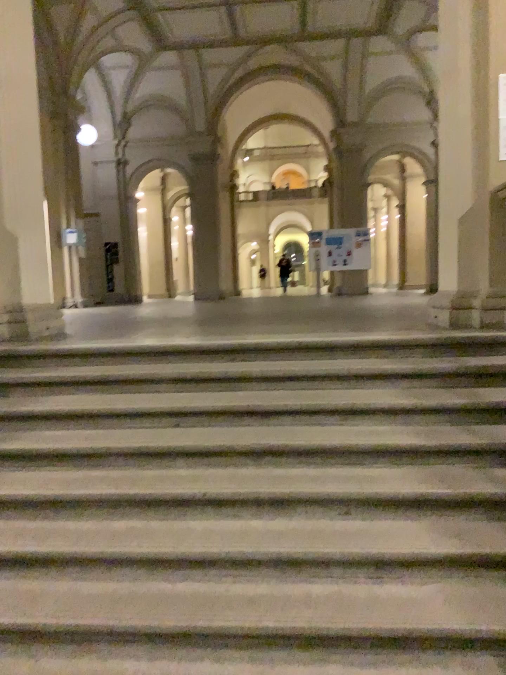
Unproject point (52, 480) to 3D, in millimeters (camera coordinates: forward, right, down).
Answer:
(2830, -1007, 757)

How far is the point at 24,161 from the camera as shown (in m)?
4.69

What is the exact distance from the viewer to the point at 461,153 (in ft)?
14.0

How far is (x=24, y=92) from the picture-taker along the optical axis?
4734 millimetres

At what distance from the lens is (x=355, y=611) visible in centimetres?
216

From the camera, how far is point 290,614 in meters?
2.18

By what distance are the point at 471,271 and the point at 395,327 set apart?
0.83 meters

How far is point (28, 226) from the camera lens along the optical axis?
4734 millimetres

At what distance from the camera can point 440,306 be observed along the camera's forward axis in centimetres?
430

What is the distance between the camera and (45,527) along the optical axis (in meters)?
2.53

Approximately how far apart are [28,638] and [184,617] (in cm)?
83

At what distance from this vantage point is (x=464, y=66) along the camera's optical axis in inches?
165

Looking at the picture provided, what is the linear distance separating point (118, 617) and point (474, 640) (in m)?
1.39

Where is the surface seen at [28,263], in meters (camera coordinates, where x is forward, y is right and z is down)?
(4.78, -1.90, -0.57)

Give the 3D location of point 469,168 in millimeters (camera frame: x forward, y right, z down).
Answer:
(4242, 1647, -1222)
